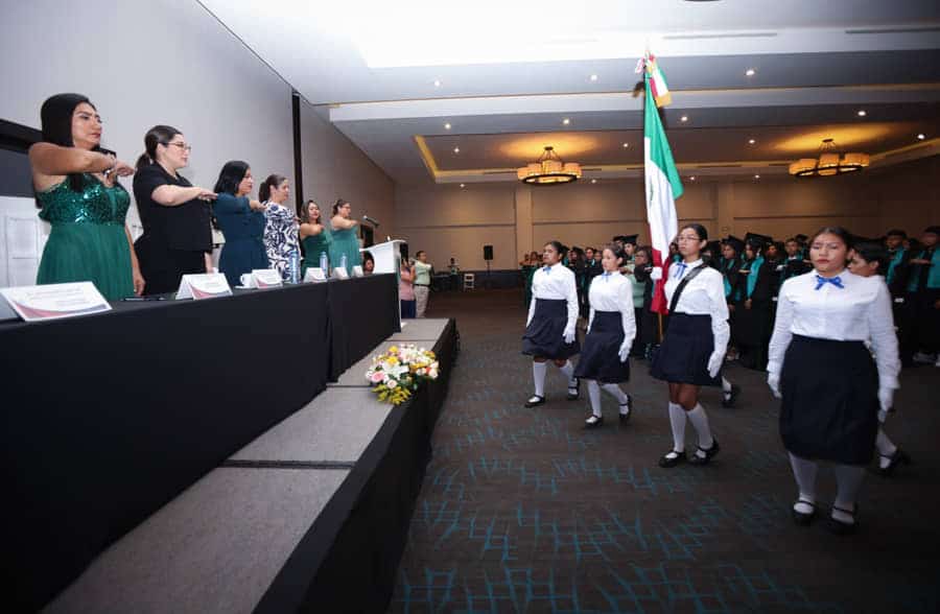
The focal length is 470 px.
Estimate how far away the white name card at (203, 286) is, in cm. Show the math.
Opposite edges: (175, 294), (231, 289)
True span ≈ 23.6 cm
Apparent span = √((231 - 175)² + (294 - 289)²) = 56 px
Distance from the camera = focal length × true span / apparent span = 470 × 23.6 / 56 = 198.1 cm
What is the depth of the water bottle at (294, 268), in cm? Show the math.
Opposite edges: (295, 249), (295, 284)
True span ≈ 24.3 cm
Apparent span = 284 - 249 = 35 px
Distance from the camera = focal length × true span / apparent span = 470 × 24.3 / 35 = 326.3 cm
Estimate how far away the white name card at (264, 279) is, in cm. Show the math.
Opposite edges: (240, 280), (281, 277)
True span ≈ 22.9 cm
Apparent span = √((281 - 240)² + (280 - 277)²) = 41 px
Distance from the camera = focal length × true span / apparent span = 470 × 22.9 / 41 = 262.5 cm
